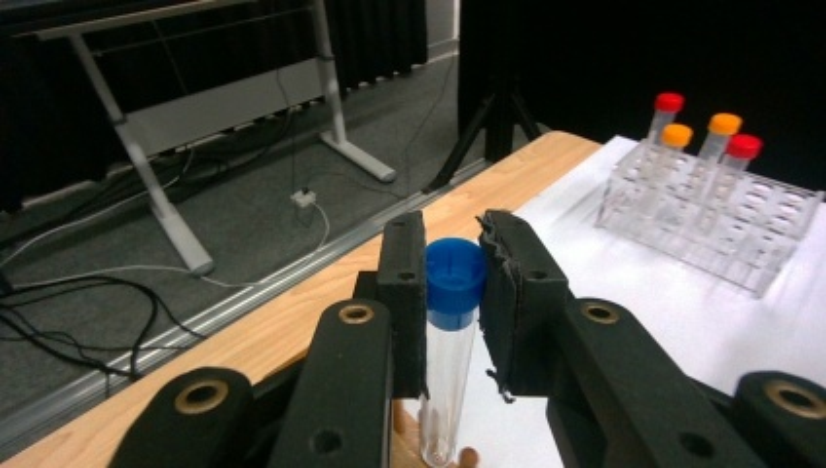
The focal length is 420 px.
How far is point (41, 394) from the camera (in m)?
1.026
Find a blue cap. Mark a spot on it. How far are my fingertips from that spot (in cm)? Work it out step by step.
Where the fingertips would meet: pixel (449, 262), depth ≈ 11.4 cm
Blue cap: pixel (454, 256), depth ≈ 9.6 cm
Forward = object depth − fingertip depth = 9.6 − 11.4 = -1.8 cm
Right of the fingertips ≈ 0.0 cm
Down from the fingertips ≈ -0.3 cm
Straight-line distance = √(forward² + right² + down²) = √((-1.8)² + 0.0² + (-0.3)²) = 1.8 cm
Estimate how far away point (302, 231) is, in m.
1.461
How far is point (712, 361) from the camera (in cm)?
32.2
